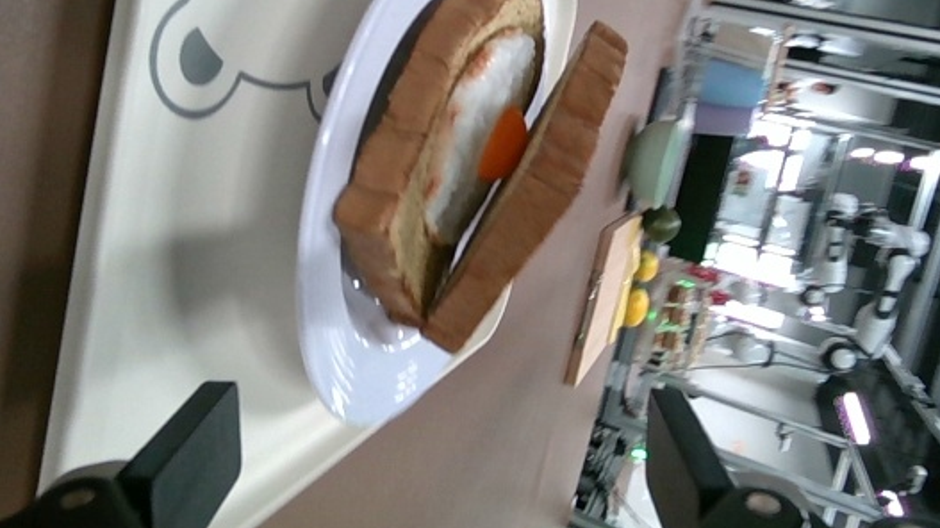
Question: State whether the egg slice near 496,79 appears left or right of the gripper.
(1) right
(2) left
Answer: (1) right

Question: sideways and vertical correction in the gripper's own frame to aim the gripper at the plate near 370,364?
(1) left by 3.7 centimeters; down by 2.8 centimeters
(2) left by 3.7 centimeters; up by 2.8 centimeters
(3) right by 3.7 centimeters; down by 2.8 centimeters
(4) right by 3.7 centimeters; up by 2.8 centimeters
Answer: (1) left by 3.7 centimeters; down by 2.8 centimeters

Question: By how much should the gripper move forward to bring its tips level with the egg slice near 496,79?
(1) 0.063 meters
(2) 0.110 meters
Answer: (2) 0.110 meters

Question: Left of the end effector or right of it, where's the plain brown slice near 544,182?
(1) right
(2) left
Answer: (1) right

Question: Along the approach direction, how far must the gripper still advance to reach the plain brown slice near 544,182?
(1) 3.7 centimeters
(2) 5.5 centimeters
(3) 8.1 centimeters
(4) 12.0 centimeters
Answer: (3) 8.1 centimeters

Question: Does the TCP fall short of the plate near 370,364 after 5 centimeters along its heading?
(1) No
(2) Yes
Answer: (2) Yes

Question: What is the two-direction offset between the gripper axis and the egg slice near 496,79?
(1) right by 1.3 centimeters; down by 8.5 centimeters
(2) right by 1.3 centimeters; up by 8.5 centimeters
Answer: (2) right by 1.3 centimeters; up by 8.5 centimeters

